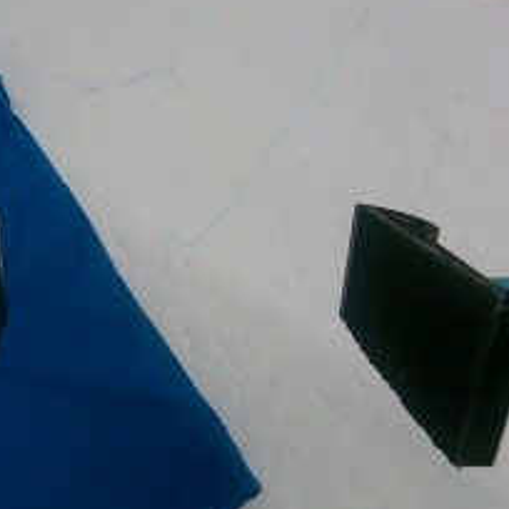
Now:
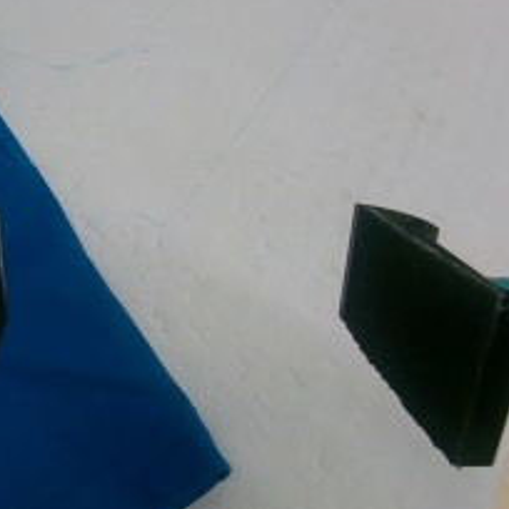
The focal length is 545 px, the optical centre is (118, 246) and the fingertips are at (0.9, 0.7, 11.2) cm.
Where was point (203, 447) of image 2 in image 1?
[233, 466]
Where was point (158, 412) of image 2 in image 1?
[188, 431]
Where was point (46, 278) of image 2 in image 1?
[77, 295]
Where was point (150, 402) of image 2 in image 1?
[181, 420]
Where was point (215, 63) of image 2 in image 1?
[241, 84]
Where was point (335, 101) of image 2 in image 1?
[360, 122]
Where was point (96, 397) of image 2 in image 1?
[127, 414]
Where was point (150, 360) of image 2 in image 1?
[181, 378]
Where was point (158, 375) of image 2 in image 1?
[188, 393]
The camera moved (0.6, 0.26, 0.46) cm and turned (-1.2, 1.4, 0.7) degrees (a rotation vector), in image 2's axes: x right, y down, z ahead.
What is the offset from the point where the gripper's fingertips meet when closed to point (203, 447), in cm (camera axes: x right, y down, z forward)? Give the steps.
Match in image 1: (233, 466)
Lens distortion: small, but there's too little parallax to triangulate reliably
Depth by eye ≈ 14.4 cm
Right of the camera = (x − centre x) × depth / focal length = (203 − 118) × 14.4 / 545 = 2.2 cm
Down from the camera = (y − centre y) × depth / focal length = (447 − 246) × 14.4 / 545 = 5.3 cm
From the fingertips = (right, down, depth) − fingertips = (2.2, 5.3, 14.4) − (0.9, 0.7, 11.2) = (1.3, 4.6, 3.2) cm
Between the fingers? no
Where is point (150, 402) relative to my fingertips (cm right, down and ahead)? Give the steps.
Match in image 1: (181, 420)
Lens distortion: small
Corrected for the turn = (181, 420) rotated by (1.2, -1.4, -0.7) degrees = (169, 406)
Shift in x = 169 − 150 = 19 px
Pixels from centre = 169 − 118 = 51 px
Depth = (focal length × move right − pixels from centre × move ahead) / shift = (545 × 0.6 − 51 × 0.46) / 19 = (327 − 23.46) / 19 = 303.54 / 19 = 16.0 cm
Right of the camera = (x − centre x) × depth / focal length = (150 − 118) × 16.0 / 545 = 0.9 cm
Down from the camera = (y − centre y) × depth / focal length = (402 − 246) × 16.0 / 545 = 4.6 cm
From the fingertips = (right, down, depth) − fingertips = (0.9, 4.6, 16.0) − (0.9, 0.7, 11.2) = (0.0, 3.9, 4.8) cm
Between the fingers? no
